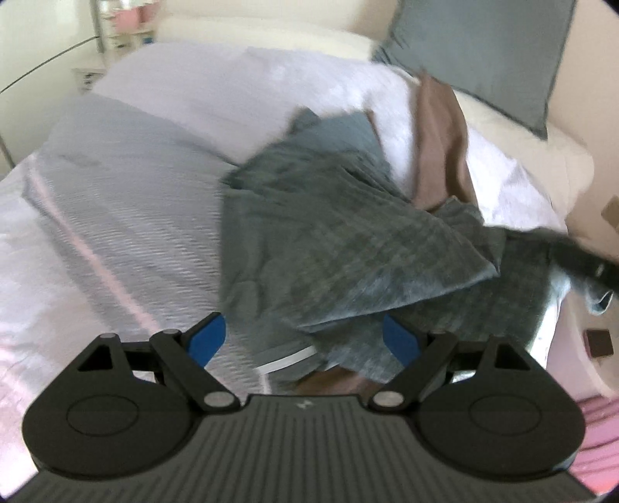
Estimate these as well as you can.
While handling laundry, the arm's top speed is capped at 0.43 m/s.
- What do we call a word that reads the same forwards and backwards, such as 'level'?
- It is called a palindrome.
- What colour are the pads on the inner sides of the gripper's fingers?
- Bright blue
- What's the distance to the plain slate-grey pillow at (x=476, y=50) from the camera position? I need it in cm.
- around 39.2 centimeters
- I'd like to know the distance between pixel (x=114, y=313) and pixel (x=132, y=125). I need it in cm.
- around 36.1 centimeters
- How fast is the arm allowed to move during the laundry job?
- 0.43 m/s
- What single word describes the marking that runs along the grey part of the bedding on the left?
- Stripe
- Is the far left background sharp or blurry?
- Blurry
